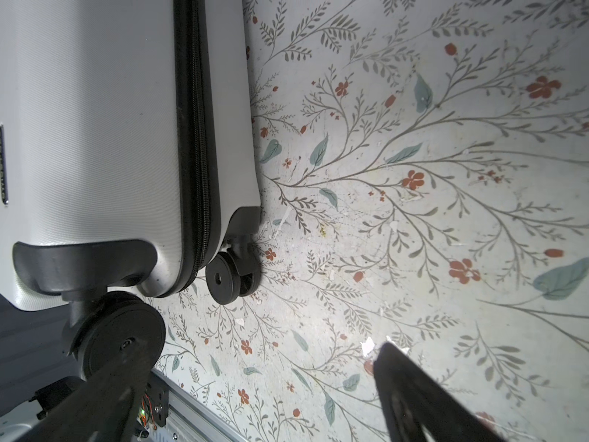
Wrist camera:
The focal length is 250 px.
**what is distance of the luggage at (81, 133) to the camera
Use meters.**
0.139 meters

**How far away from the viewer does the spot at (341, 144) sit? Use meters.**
0.252 meters

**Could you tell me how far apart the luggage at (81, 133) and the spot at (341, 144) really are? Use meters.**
0.212 meters

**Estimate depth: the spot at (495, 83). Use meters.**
0.197 meters

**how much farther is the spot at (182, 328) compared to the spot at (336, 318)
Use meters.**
0.124 meters

